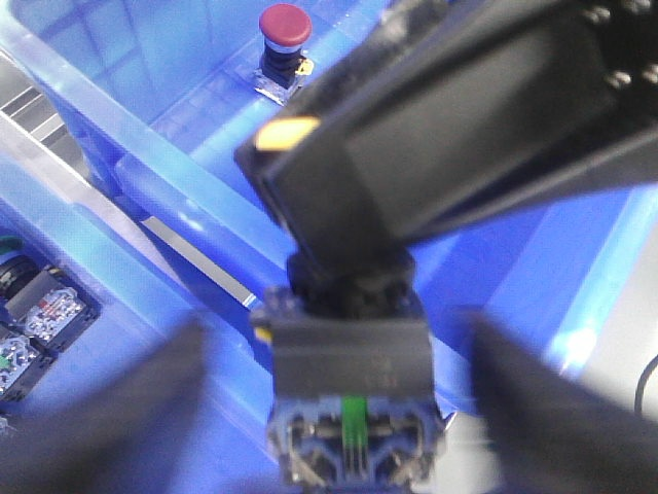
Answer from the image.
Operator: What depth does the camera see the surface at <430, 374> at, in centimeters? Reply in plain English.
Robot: Along the camera's viewing axis, the surface at <430, 374> is 10.3 cm out.
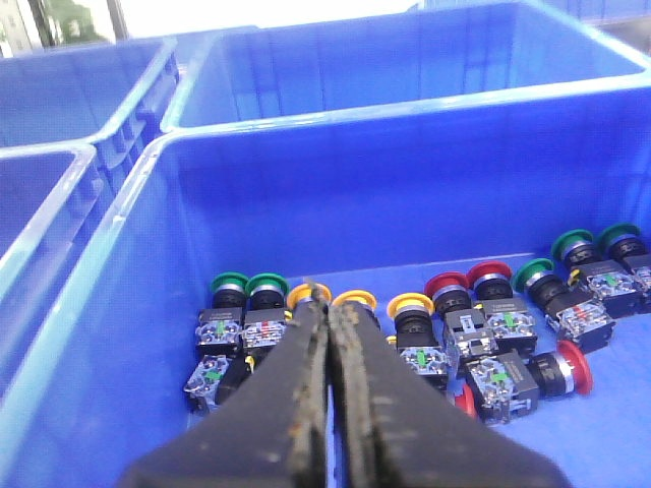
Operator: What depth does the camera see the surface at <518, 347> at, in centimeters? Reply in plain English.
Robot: Along the camera's viewing axis, the surface at <518, 347> is 37.5 cm out.
